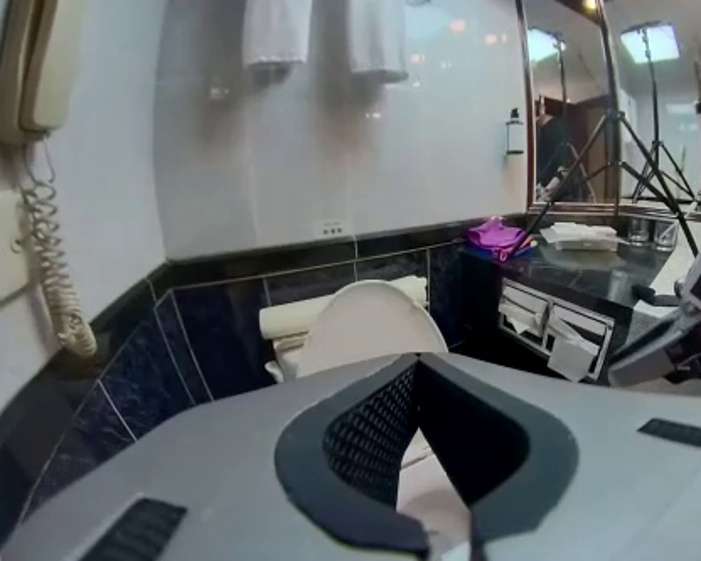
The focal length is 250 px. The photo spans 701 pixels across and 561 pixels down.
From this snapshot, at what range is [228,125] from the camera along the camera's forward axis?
0.500m

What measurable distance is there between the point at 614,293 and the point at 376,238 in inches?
23.08

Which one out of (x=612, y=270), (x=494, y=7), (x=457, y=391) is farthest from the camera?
(x=494, y=7)

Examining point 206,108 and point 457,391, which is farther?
point 206,108

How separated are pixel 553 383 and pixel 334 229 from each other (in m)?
0.612

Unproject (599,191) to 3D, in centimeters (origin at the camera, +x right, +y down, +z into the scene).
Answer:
(95.0, -30.9, 64.5)

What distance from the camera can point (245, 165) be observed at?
1.779ft

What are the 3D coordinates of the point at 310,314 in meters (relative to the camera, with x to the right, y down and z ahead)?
(-0.094, 0.080, 0.628)

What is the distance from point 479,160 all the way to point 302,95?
57.1cm

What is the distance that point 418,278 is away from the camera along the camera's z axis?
0.706 metres

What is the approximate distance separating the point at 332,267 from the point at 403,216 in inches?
9.42

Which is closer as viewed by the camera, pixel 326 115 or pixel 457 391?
pixel 457 391

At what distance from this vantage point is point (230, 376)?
0.708m

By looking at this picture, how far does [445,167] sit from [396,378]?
2.378ft

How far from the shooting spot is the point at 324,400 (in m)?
0.083

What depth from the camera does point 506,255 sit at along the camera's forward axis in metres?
0.627

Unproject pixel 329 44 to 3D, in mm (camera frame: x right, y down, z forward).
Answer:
(-86, -566, 472)

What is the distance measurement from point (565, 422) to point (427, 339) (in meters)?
0.535

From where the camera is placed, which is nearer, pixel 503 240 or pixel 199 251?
pixel 199 251

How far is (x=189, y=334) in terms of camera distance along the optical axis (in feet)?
2.106

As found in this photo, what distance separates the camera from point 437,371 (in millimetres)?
94

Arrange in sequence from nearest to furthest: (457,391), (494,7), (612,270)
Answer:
(457,391)
(612,270)
(494,7)

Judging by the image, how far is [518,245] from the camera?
615mm
